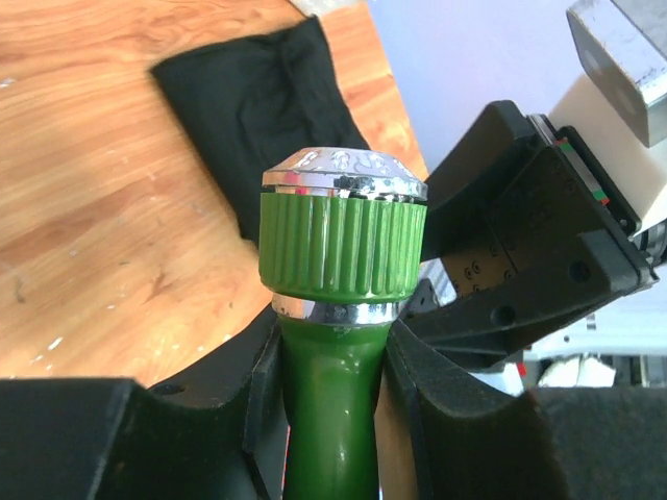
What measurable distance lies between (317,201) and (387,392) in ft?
0.138

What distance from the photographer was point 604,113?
0.162m

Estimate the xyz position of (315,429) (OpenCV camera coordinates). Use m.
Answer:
(-0.004, 0.038, 0.094)

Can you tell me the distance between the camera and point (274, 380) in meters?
0.092

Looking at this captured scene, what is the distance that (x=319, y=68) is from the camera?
45.9 centimetres

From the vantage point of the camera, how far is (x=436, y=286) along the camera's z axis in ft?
2.219

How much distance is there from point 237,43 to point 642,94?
35.4 cm

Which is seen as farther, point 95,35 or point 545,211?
point 95,35

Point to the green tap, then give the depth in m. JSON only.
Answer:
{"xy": [344, 251], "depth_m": 0.091}

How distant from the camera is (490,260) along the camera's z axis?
0.208m

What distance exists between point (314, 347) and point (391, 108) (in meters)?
0.608

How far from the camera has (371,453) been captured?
9.6 centimetres

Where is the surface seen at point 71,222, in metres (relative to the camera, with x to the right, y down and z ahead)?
(-0.160, -0.017, 0.273)

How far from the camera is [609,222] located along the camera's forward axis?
0.155m

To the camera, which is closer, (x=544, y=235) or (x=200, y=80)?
(x=544, y=235)

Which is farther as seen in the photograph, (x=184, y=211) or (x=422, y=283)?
(x=422, y=283)

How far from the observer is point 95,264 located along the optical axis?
0.919 feet

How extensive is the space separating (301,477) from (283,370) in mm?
23
